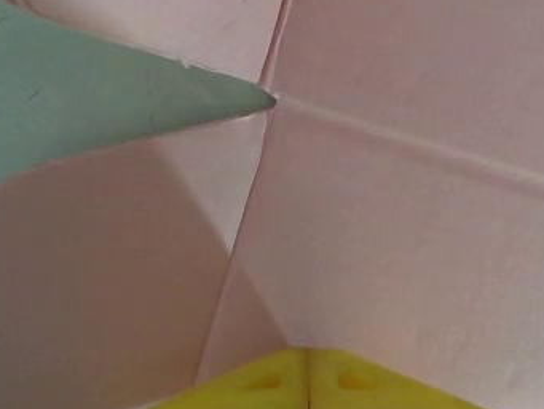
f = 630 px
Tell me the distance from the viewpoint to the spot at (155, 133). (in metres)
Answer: Depth: 0.087 metres.
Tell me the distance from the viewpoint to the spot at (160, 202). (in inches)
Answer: Roughly 3.5 inches from the viewpoint.
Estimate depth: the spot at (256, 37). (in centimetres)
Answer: Roughly 8.3 centimetres.
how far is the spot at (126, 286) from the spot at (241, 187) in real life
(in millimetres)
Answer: Just about 21 millimetres.
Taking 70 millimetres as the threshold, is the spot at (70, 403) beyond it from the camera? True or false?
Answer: True
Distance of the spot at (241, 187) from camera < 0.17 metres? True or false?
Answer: True
